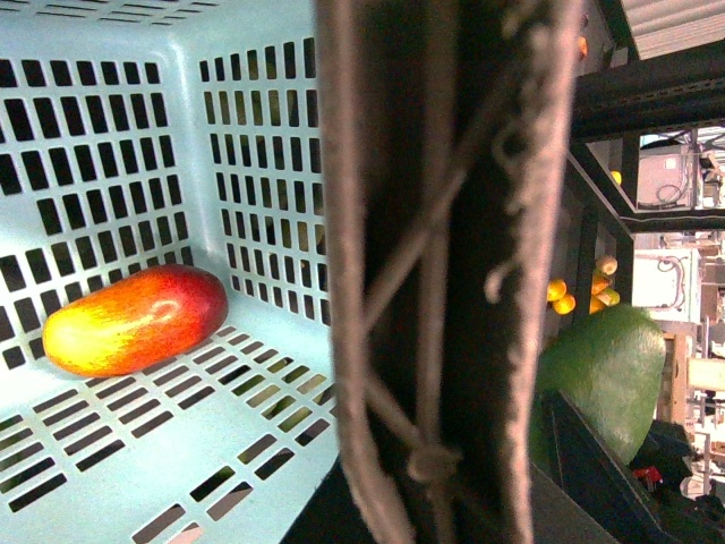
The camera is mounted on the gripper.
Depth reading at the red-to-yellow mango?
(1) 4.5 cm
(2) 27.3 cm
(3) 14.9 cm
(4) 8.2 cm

(2) 27.3 cm

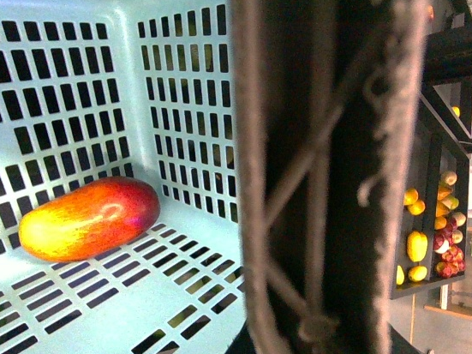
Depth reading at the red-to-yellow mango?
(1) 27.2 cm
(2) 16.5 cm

(1) 27.2 cm

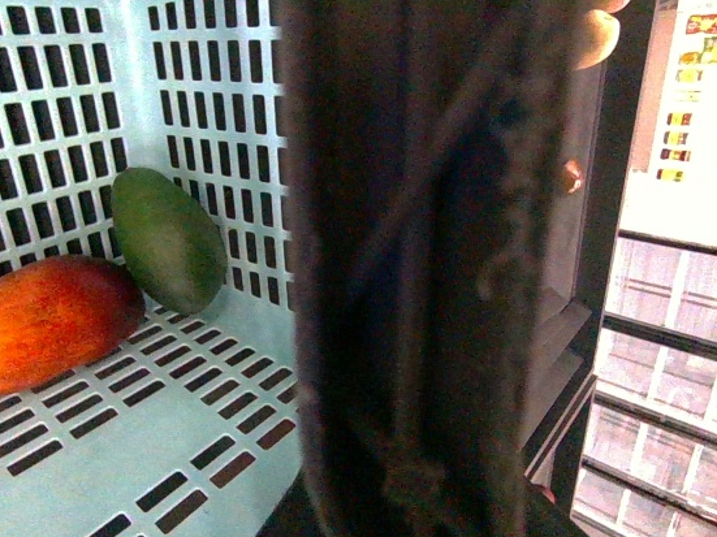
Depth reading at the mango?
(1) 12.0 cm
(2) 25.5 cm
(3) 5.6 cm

(2) 25.5 cm

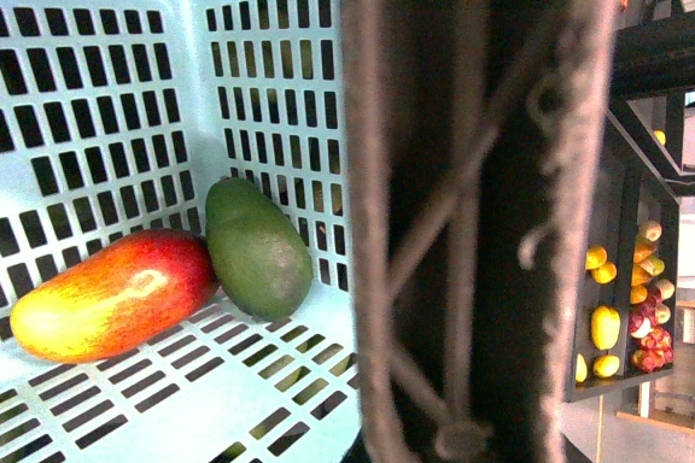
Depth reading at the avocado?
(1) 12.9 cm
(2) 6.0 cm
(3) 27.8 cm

(3) 27.8 cm

